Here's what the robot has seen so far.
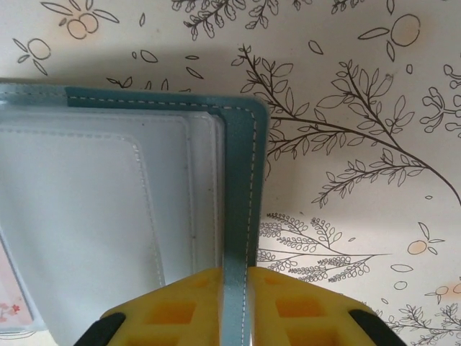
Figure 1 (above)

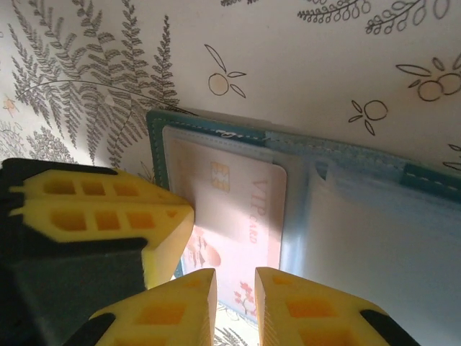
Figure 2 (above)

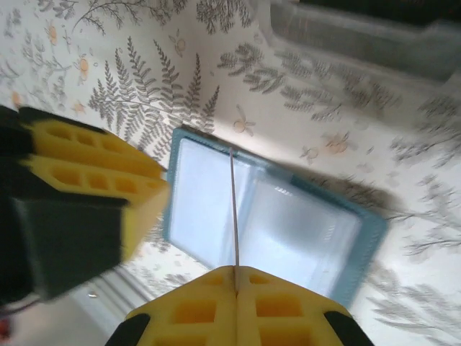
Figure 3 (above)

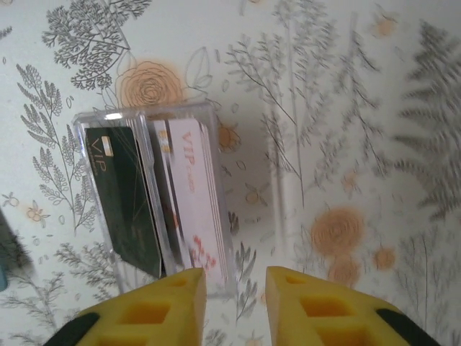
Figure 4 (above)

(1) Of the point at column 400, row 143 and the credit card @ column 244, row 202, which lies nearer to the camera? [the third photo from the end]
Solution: the point at column 400, row 143
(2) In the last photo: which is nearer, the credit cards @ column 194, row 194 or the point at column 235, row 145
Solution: the credit cards @ column 194, row 194
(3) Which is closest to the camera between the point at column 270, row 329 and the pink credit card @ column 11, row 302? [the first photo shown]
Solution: the point at column 270, row 329
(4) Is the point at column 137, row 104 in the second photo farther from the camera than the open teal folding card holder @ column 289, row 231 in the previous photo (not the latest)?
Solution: no
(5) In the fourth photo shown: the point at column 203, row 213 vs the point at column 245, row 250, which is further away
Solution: the point at column 245, row 250
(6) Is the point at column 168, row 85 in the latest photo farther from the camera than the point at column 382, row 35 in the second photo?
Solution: yes
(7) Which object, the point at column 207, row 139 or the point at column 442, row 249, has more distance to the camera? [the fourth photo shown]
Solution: the point at column 442, row 249
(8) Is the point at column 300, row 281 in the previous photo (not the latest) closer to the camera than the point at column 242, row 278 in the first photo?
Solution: no
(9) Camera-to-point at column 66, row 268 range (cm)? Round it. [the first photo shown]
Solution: roughly 11 cm
